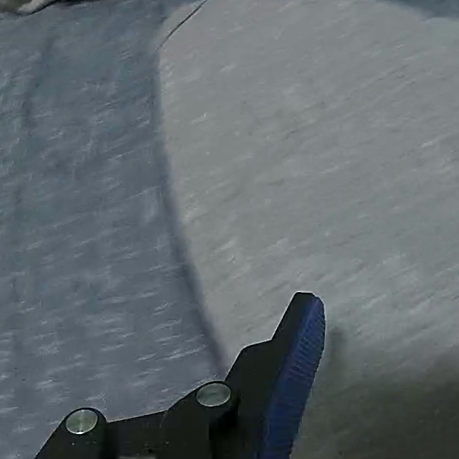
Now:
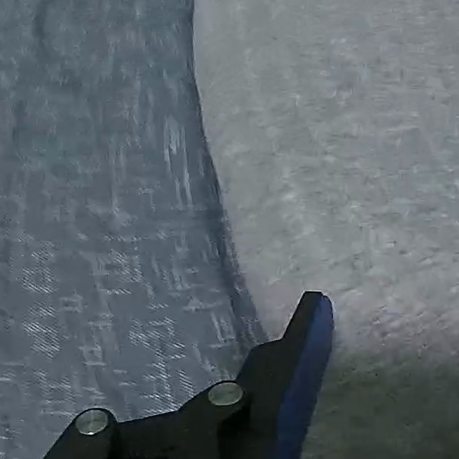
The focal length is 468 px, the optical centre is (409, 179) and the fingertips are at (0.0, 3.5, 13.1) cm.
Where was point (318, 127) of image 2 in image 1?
[264, 178]
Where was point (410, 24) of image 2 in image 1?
[355, 61]
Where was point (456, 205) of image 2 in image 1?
[394, 233]
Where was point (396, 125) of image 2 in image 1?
[335, 164]
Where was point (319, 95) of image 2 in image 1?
[266, 147]
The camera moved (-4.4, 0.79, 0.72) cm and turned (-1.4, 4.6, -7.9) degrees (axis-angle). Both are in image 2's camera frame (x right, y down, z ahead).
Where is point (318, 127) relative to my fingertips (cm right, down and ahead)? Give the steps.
Same point in image 1: (264, 178)
Lens distortion: small
Without the rotation = (264, 178) rotated by (1.4, -4.6, 7.9) degrees = (224, 143)
Shift in x = 224 − 318 = -94 px
Pixels from centre = 224 − 409 = -185 px
Depth = (focal length × move right − pixels from centre × move ahead) ÷ shift = (468 × (-4.4) − (-185) × 0.72) ÷ (-94) = (-2059.2 − (-133.2)) ÷ (-94) = -1926 ÷ (-94) = 20.5 cm
Right of the camera = (x − centre x) × depth ÷ focal length = (318 − 409) × 20.5 ÷ 468 = -4.0 cm
Down from the camera = (y − centre y) × depth ÷ focal length = (127 − 179) × 20.5 ÷ 468 = -2.3 cm
Offset = (right, down, depth) − fingertips = (-4.0, -2.3, 20.5) − (0.0, 3.5, 13.1) = (-4.0, -5.8, 7.4) cm
Between the fingers? no
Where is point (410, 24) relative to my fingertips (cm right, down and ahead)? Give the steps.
Same point in image 1: (355, 61)
Lens distortion: small
Without the rotation = (355, 61) rotated by (1.4, -4.6, 7.9) degrees = (334, 38)
Shift in x = 334 − 410 = -76 px
Pixels from centre = 334 − 409 = -75 px
Depth = (focal length × move right − pixels from centre × move ahead) ÷ shift = (468 × (-4.4) − (-75) × 0.72) ÷ (-76) = (-2059.2 − (-54)) ÷ (-76) = -2005.2 ÷ (-76) = 26.4 cm
Right of the camera ≈ 0.0 cm
Down from the camera ≈ -9.1 cm
Offset = (right, down, depth) − fingertips = (0.0, -9.1, 26.4) − (0.0, 3.5, 13.1) = (0.0, -12.6, 13.3) cm
Between the fingers? no
